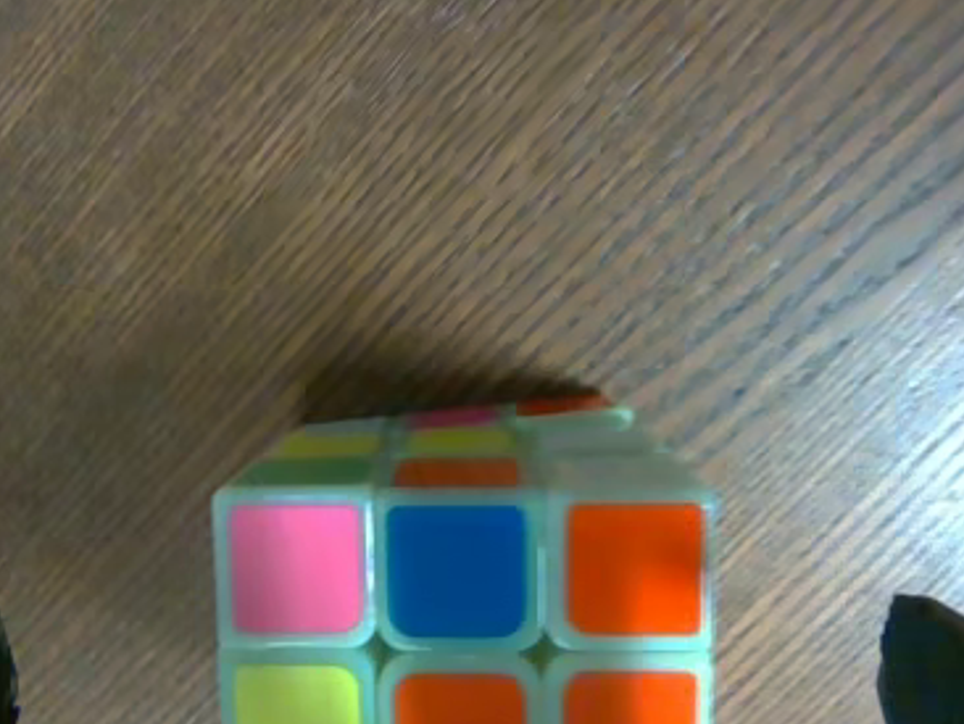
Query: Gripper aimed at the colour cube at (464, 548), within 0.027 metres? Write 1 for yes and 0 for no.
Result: 1
